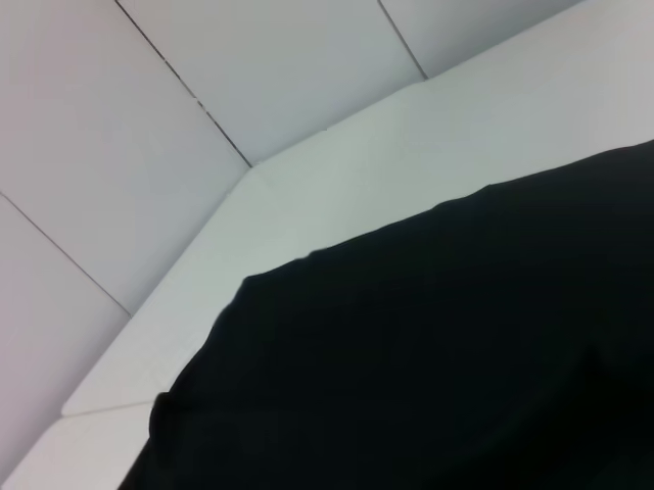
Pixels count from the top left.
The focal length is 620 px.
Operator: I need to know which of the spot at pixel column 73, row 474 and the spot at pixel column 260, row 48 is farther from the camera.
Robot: The spot at pixel column 260, row 48
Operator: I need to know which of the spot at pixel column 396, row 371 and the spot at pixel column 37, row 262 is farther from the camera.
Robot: The spot at pixel column 37, row 262
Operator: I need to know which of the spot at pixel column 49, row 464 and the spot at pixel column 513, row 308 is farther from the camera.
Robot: The spot at pixel column 49, row 464
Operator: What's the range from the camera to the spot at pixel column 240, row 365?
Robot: 0.583 meters
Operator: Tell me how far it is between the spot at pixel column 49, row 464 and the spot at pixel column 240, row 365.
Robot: 0.306 meters
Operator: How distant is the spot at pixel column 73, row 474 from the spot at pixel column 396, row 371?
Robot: 0.414 meters
